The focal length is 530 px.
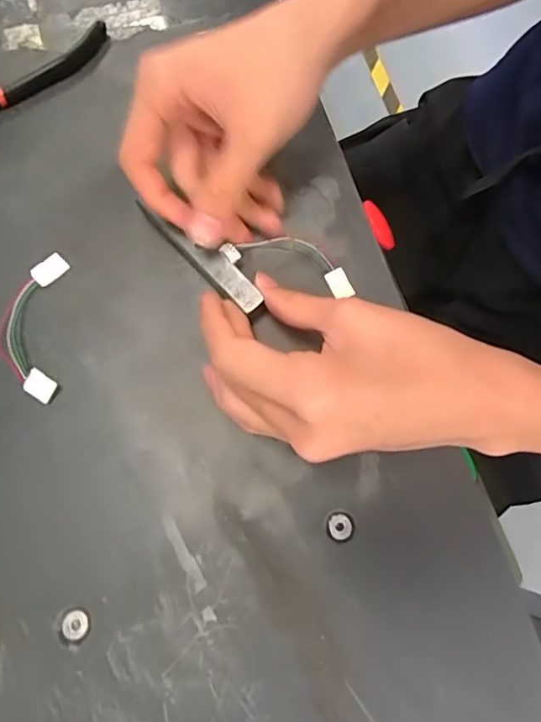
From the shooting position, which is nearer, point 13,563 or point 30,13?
point 13,563

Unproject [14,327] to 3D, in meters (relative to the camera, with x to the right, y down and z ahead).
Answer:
(-0.137, -0.019, 0.295)

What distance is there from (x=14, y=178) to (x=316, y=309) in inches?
8.09

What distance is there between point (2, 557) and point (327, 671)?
6.32 inches

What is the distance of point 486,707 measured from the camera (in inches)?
10.03

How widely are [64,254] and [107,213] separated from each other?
35 mm

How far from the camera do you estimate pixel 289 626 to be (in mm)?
257

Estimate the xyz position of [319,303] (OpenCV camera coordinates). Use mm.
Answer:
(25, -29, 259)

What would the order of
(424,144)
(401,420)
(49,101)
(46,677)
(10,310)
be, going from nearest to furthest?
(401,420) < (46,677) < (10,310) < (49,101) < (424,144)

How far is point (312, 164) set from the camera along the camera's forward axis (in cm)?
32.4

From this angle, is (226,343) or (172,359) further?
(172,359)

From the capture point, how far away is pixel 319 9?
0.252 m

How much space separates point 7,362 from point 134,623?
0.145 meters

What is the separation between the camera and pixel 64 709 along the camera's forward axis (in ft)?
0.831

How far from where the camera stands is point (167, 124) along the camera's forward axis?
262 millimetres

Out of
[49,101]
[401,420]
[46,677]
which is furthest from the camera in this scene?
[49,101]

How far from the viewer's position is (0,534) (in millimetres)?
272

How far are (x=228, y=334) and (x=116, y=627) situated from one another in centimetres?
14.5

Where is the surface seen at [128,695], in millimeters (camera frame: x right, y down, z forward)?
(-62, 148, 255)

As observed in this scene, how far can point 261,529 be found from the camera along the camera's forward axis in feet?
0.873

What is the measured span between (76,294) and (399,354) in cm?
18.3

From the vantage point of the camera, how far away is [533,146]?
38.7 centimetres

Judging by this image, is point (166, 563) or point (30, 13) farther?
point (30, 13)
